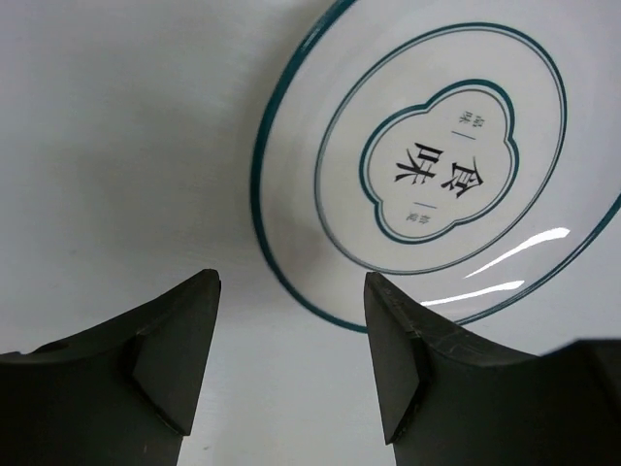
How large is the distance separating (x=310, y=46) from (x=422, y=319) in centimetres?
10.4

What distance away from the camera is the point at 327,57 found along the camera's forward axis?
0.141 m

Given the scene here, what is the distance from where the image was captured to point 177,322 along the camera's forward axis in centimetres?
10.4

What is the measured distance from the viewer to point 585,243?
0.227m

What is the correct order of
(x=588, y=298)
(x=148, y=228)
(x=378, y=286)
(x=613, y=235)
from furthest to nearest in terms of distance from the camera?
(x=588, y=298), (x=613, y=235), (x=148, y=228), (x=378, y=286)

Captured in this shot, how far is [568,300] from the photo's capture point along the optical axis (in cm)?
25.7

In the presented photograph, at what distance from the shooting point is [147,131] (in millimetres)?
145

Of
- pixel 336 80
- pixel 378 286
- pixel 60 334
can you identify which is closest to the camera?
pixel 378 286

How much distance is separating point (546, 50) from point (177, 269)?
0.187m

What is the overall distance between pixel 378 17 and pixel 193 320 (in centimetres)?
12.4

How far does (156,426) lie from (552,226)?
0.722ft

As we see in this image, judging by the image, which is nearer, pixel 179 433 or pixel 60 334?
pixel 179 433

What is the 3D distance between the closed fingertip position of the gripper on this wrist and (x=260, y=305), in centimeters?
6.2

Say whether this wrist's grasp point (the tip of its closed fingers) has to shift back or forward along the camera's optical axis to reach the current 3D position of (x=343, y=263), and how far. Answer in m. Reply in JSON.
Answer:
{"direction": "forward", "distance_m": 0.049}

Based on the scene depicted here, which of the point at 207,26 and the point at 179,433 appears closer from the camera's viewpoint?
the point at 179,433

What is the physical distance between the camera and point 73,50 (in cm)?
12.6

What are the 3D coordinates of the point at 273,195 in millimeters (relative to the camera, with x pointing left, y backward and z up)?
(13, -169, 18)

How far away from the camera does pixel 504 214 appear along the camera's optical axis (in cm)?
20.1

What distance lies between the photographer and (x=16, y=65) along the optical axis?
12.5cm

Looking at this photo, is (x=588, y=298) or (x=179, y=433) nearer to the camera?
(x=179, y=433)

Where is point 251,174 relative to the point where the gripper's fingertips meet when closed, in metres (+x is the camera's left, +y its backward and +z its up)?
(0.017, -0.013, 0.043)

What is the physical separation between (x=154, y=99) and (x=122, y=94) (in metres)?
0.011

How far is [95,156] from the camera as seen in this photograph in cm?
14.6

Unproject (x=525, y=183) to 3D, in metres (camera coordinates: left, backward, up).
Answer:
(-0.113, -0.192, 0.027)

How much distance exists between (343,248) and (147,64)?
116 millimetres

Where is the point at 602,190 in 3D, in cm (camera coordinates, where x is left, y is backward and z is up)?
(-16.3, -20.5, 2.5)

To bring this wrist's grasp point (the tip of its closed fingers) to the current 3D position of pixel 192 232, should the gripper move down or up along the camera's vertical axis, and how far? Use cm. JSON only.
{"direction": "up", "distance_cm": 1.9}
